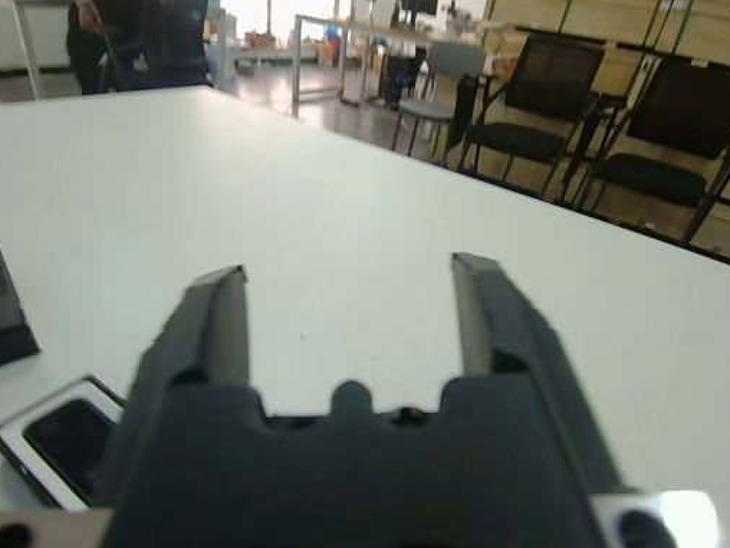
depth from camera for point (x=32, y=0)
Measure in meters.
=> I'd estimate 2.023 m.
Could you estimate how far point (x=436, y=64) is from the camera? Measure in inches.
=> 103.6 in or so.
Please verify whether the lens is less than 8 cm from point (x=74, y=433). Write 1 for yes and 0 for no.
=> 0
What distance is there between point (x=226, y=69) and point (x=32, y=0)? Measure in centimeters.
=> Approximately 161.6 cm.
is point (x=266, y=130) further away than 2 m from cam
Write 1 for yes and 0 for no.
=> 0
